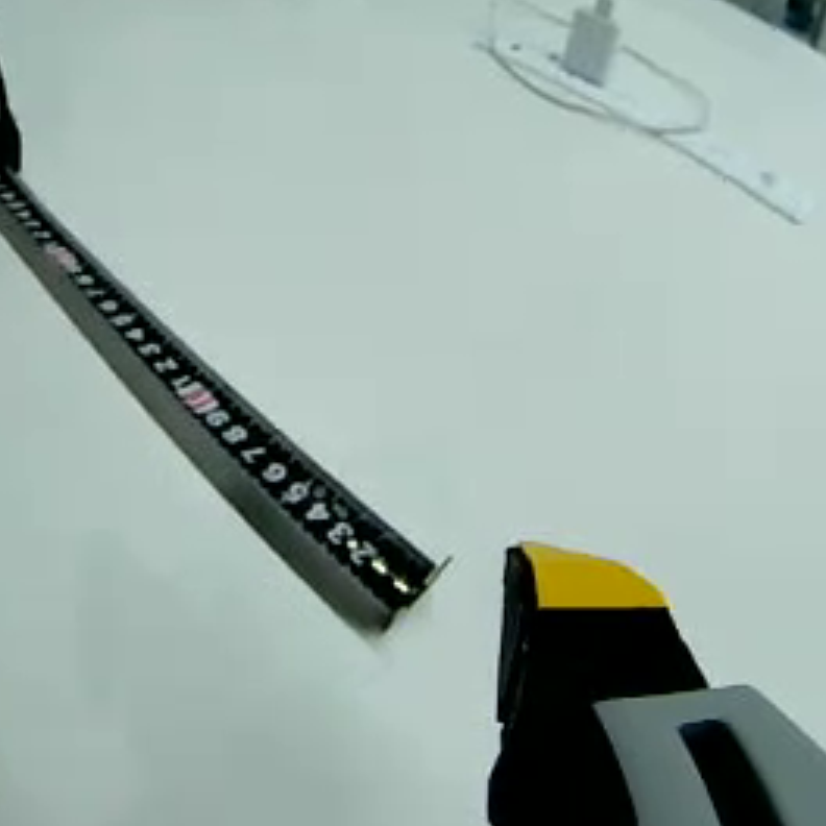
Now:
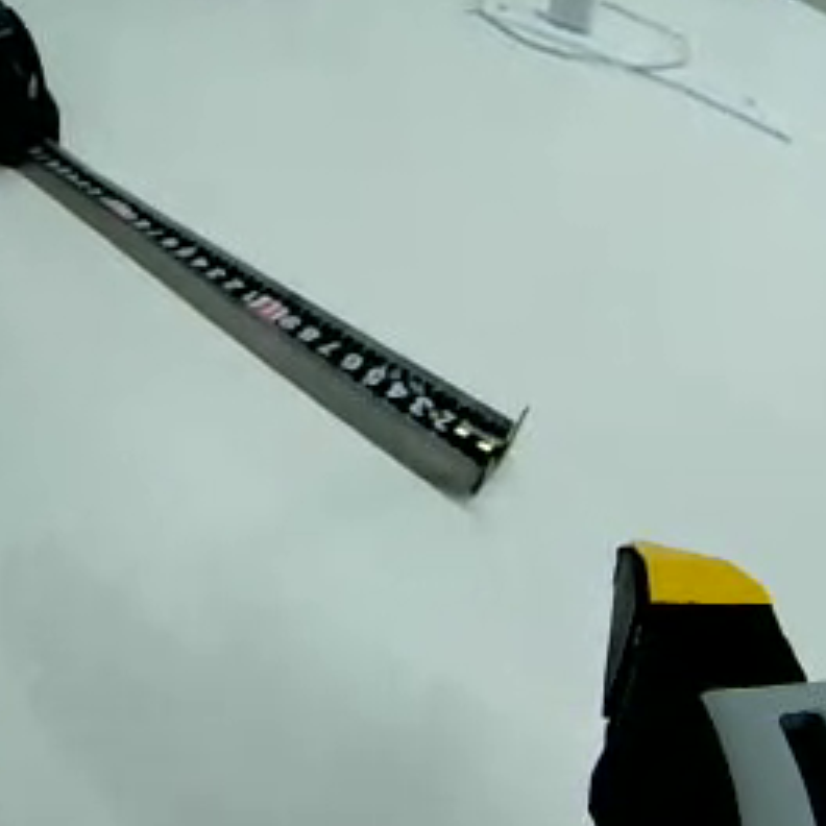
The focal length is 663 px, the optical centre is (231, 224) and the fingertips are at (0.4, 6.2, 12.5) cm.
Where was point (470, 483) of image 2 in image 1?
[380, 622]
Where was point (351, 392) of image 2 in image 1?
[270, 506]
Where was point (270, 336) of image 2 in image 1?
[194, 430]
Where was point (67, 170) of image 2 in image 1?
[20, 205]
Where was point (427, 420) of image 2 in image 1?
[343, 551]
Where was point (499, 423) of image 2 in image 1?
[419, 564]
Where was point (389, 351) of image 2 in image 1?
[316, 466]
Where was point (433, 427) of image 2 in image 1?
[349, 559]
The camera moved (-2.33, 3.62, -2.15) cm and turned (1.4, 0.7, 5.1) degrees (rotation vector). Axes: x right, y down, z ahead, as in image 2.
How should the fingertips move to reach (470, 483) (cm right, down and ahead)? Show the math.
Match in image 1: (380, 622)
Lens distortion: too large to triangulate
Depth ≈ 19.5 cm
Right of the camera ≈ 7.8 cm
Down from the camera ≈ 8.4 cm
Offset = (right, down, depth) − fingertips = (7.8, 8.4, 19.5) − (0.4, 6.2, 12.5) = (7.4, 2.2, 7.0) cm
Would closing now pinch that exact spot? no
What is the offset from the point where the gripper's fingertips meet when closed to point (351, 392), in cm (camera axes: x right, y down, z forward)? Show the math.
Match in image 1: (270, 506)
Lens distortion: too large to triangulate
Depth ≈ 21.9 cm
Right of the camera ≈ 4.1 cm
Down from the camera ≈ 5.7 cm
Offset = (right, down, depth) − fingertips = (4.1, 5.7, 21.9) − (0.4, 6.2, 12.5) = (3.7, -0.5, 9.4) cm
Would closing now pinch that exact spot? no
